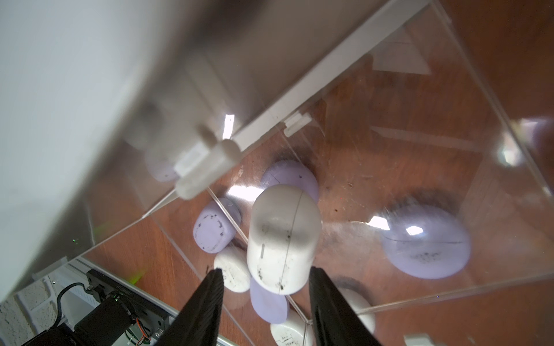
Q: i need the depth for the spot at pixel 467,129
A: 4.7 in
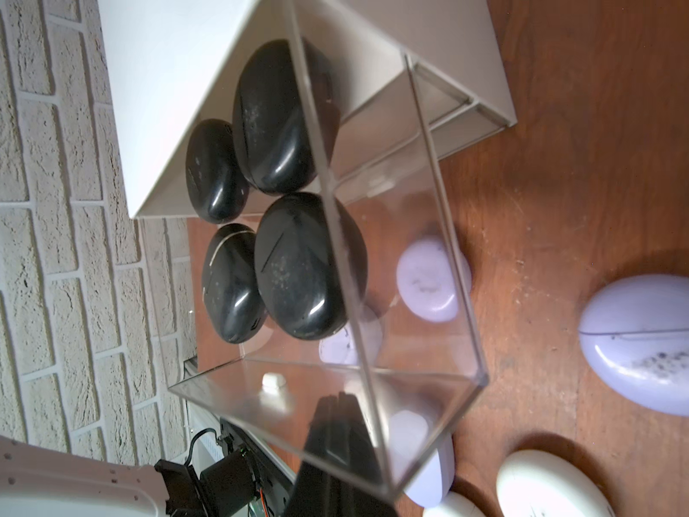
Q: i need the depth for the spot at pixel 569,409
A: 5.8 in
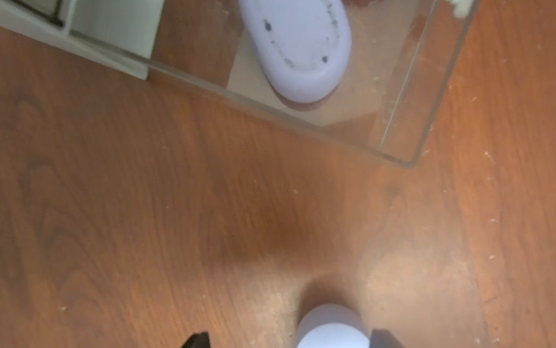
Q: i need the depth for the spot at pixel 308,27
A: 4.4 in
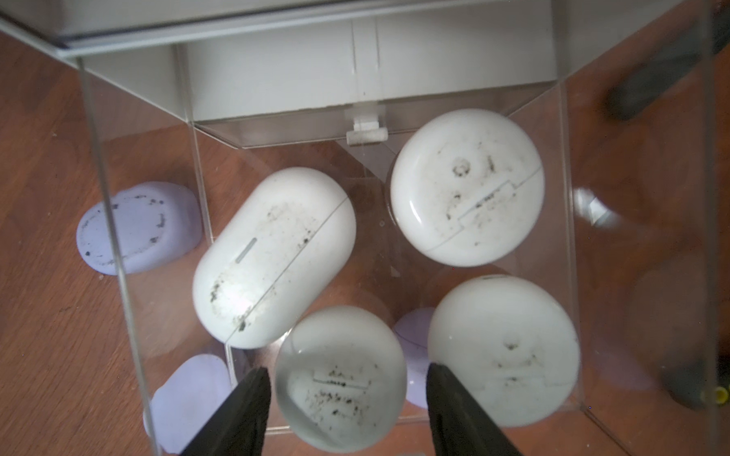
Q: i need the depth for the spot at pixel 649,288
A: 6.5 in
